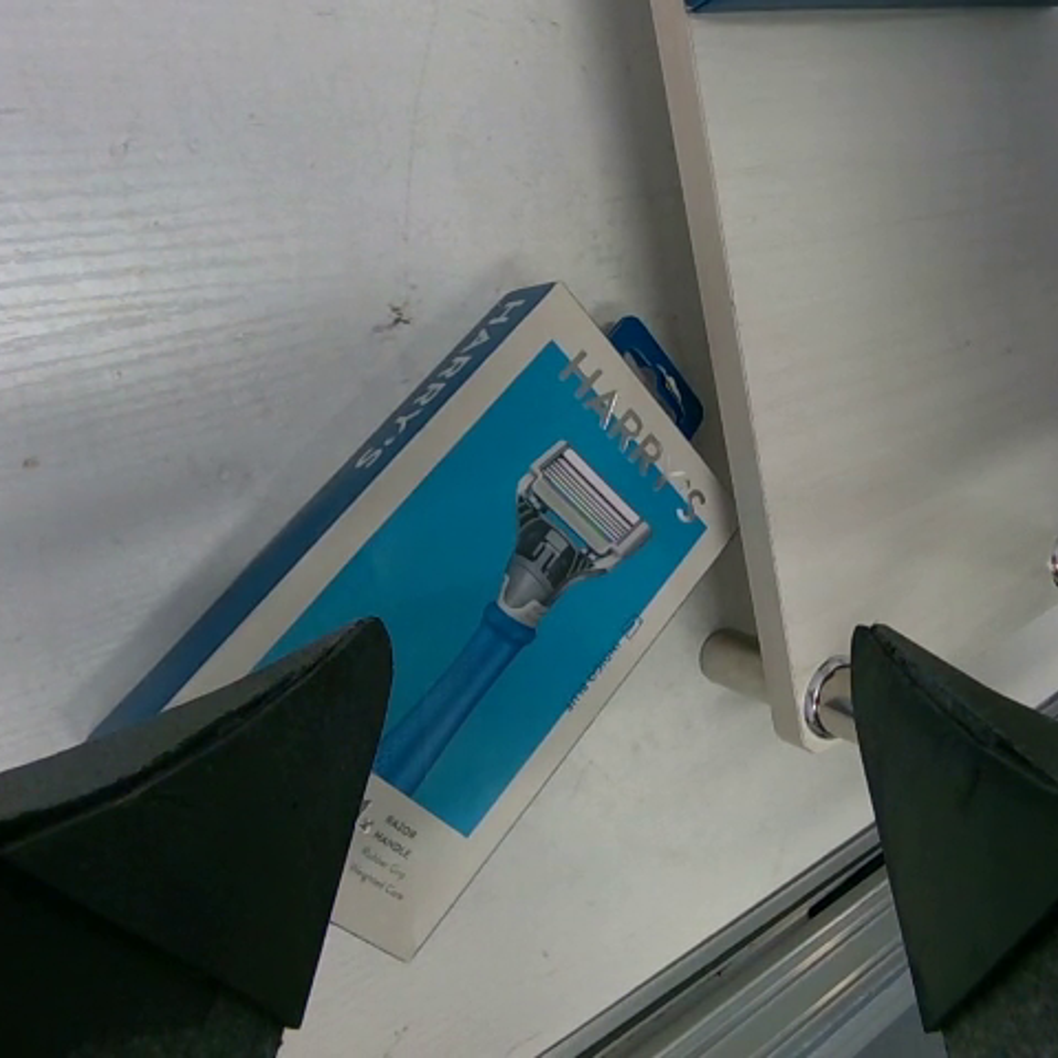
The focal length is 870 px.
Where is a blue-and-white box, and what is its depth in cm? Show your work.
Location: (527, 519)
Opposite edges: (316, 497), (591, 718)
Size in pixels = sqrt((591 - 316)**2 + (718 - 497)**2) = 353 px
True size ~ 11.3 cm
Depth = focal length * true size / size in pixels = 870 * 11.3 / 353 = 27.8 cm
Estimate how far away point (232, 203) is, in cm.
24.1
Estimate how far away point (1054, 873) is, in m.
0.075
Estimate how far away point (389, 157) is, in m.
0.264
